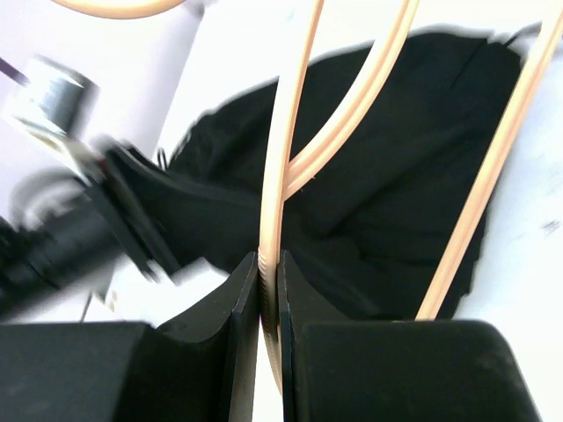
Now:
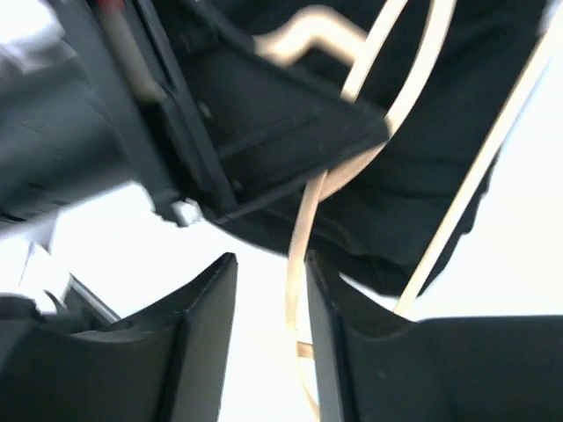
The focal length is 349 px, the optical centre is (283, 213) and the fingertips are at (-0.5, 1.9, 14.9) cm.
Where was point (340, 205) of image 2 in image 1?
[356, 273]
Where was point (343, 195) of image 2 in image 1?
[358, 266]
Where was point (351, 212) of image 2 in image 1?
[365, 278]
